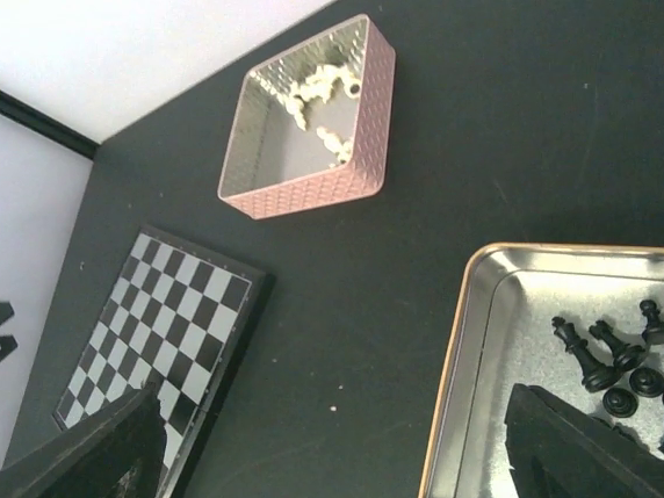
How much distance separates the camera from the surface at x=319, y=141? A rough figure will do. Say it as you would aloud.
forty-eight centimetres
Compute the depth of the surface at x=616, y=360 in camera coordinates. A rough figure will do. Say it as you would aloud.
twenty-five centimetres
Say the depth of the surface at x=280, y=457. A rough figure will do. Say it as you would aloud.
thirty-seven centimetres
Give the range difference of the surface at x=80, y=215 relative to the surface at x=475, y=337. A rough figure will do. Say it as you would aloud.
fifty-two centimetres
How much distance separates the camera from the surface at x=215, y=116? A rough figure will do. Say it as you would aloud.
sixty-five centimetres
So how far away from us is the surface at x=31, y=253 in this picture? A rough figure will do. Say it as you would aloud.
eighty-one centimetres
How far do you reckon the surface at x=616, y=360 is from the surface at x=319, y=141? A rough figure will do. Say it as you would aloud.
thirty-four centimetres
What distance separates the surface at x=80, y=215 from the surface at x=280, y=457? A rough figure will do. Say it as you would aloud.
sixty-five centimetres
